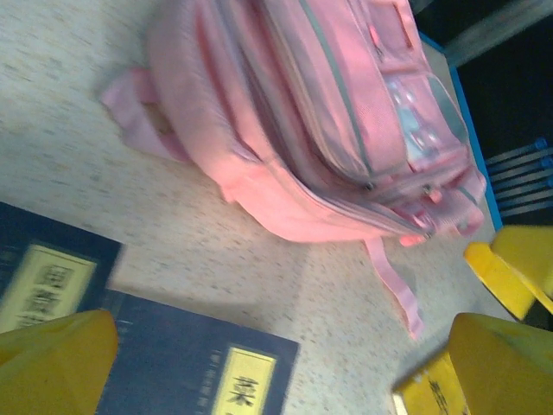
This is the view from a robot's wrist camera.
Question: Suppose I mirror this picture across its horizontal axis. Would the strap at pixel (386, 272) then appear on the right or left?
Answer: right

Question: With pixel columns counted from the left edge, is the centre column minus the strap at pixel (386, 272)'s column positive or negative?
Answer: negative

